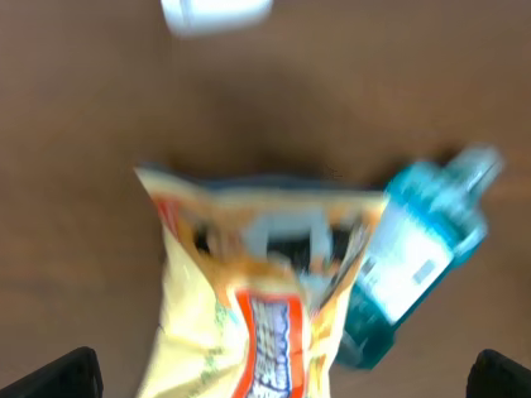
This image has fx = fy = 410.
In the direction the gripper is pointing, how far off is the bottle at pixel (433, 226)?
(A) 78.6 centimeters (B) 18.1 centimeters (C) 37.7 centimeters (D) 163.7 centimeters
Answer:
B
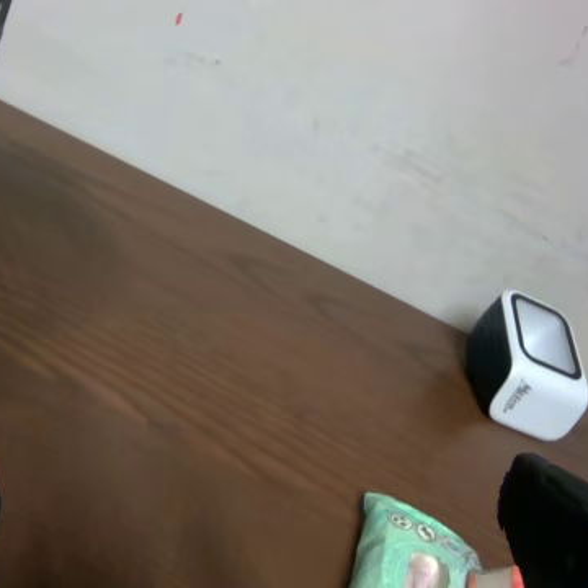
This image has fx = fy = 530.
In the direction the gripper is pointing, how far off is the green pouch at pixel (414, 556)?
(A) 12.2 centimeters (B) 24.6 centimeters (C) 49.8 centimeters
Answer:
A
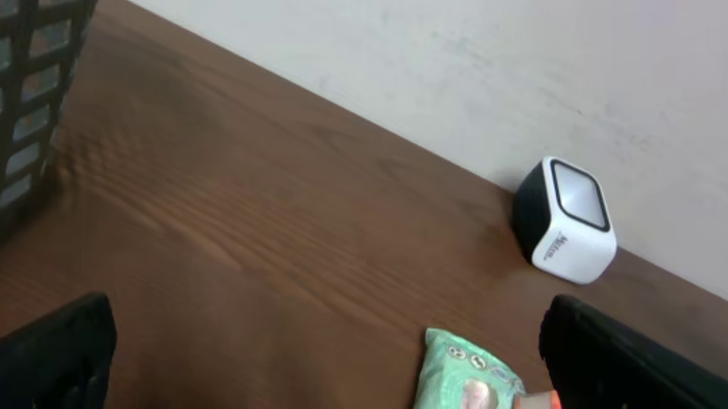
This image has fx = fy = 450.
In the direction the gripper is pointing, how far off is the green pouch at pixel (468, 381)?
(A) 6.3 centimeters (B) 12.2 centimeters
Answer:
B
